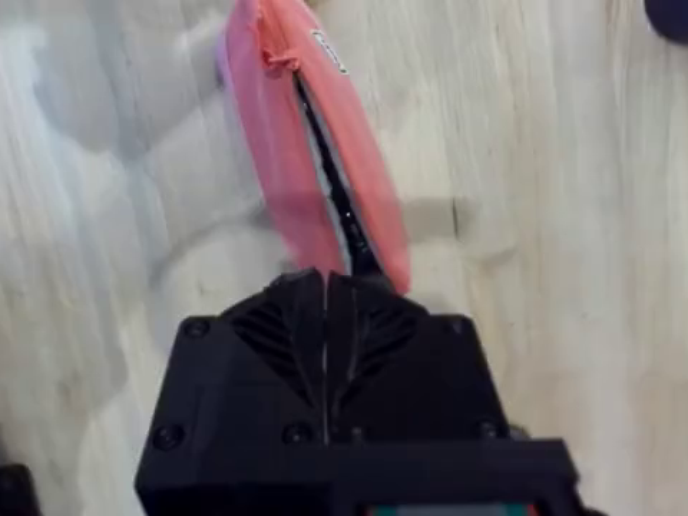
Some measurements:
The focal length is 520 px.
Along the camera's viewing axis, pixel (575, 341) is 44.7 cm out.
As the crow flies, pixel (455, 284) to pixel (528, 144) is 12.5 cm.
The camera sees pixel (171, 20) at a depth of 38.5 cm.
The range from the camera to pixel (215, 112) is 39.7 cm.
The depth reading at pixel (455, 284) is 43.1 cm.
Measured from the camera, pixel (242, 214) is 41.0 cm away.
